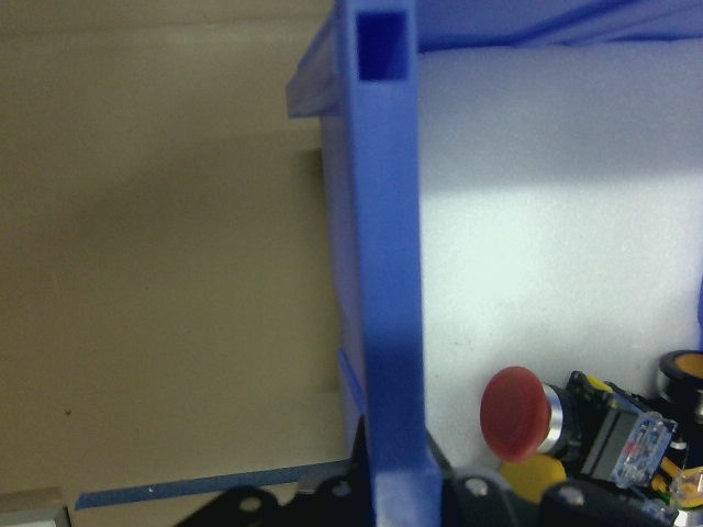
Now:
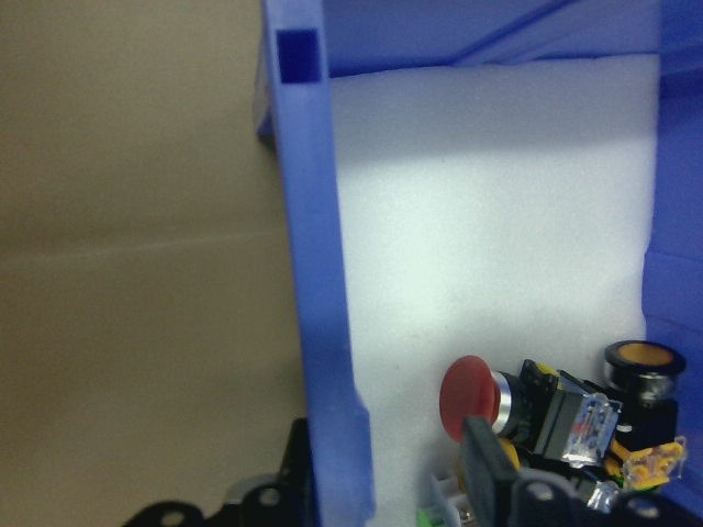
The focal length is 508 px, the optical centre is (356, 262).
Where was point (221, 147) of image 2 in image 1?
out of view
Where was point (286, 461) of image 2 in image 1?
on the gripper
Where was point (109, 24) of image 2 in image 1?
out of view
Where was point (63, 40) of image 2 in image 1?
out of view
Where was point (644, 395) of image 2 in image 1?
moved
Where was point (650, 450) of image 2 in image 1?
moved
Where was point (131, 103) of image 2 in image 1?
out of view
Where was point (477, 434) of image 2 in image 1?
on the gripper
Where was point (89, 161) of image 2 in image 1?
out of view
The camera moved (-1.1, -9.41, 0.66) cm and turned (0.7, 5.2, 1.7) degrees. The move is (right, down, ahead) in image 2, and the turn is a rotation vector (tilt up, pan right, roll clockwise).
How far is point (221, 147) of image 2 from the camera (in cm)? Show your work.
Same point in image 1: out of view, so can't triangulate
Estimated depth: about 23.2 cm
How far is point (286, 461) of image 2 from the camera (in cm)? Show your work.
Same point in image 1: it moves with the camera, so can't triangulate
Estimated depth: about 12.9 cm
